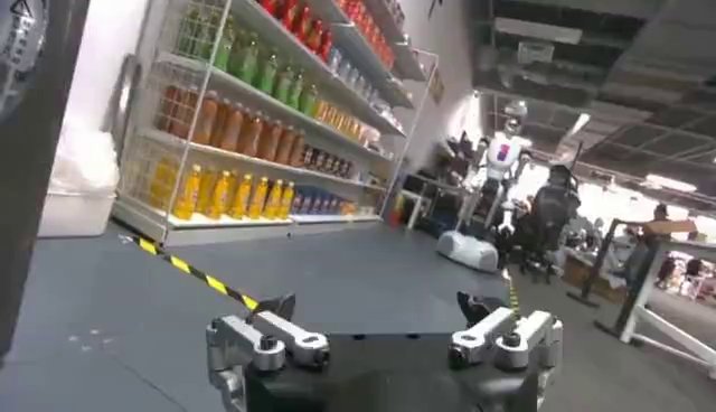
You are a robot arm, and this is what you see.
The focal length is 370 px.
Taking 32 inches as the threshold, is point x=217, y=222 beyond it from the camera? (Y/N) Y
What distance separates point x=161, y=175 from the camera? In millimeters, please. Point x=161, y=175 sits about 1517 millimeters away.
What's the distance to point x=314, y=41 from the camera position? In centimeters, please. About 207 centimeters.
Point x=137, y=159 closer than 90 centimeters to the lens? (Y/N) N
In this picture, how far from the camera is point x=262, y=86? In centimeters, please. 178 centimeters, roughly.
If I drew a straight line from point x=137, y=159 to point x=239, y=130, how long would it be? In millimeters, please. Close to 460 millimeters.
